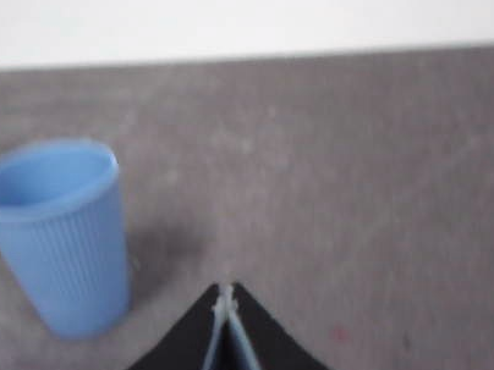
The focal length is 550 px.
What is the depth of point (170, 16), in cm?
74.8
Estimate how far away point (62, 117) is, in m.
0.654
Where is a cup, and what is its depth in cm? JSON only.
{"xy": [40, 224], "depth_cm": 28.2}
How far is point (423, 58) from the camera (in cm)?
70.1
